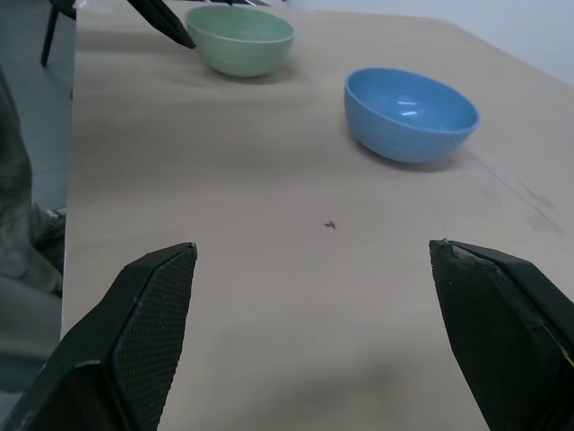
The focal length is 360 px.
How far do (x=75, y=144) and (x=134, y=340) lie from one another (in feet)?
0.95

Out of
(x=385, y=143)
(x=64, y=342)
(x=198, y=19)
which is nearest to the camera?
(x=64, y=342)

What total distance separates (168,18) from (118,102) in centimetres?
9.9

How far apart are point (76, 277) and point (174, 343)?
162mm

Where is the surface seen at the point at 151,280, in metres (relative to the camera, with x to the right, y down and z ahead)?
(-0.027, 0.013, 0.072)

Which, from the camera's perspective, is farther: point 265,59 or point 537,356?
point 265,59

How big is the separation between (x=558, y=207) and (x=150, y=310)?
0.40m

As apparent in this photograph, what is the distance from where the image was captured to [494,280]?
0.232ft

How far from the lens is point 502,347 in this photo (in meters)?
0.07

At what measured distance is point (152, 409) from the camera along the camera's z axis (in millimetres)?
69

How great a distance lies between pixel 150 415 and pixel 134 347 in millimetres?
17

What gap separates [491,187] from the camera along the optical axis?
1.133 feet

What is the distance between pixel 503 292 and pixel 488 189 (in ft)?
1.05

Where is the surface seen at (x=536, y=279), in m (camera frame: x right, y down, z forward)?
(0.050, 0.013, 0.069)

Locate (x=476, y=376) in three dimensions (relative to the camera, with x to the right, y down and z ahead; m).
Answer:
(0.042, 0.035, 0.076)

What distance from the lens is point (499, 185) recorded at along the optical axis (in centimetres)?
35.0

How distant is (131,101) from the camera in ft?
1.16

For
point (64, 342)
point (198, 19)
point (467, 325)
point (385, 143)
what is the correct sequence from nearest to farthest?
point (64, 342) < point (467, 325) < point (385, 143) < point (198, 19)

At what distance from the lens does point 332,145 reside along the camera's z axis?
350 mm

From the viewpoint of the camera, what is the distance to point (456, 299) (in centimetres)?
8.6

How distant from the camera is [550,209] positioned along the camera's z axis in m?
0.34
